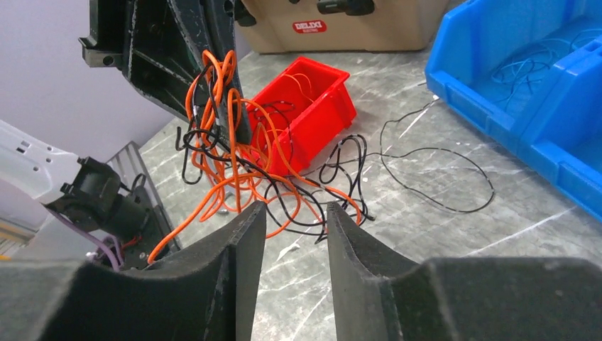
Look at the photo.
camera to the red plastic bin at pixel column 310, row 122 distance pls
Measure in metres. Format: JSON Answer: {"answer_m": 0.420}
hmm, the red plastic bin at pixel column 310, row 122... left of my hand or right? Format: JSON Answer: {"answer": "right"}
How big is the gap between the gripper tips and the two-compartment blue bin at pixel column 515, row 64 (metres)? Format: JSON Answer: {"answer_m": 0.414}
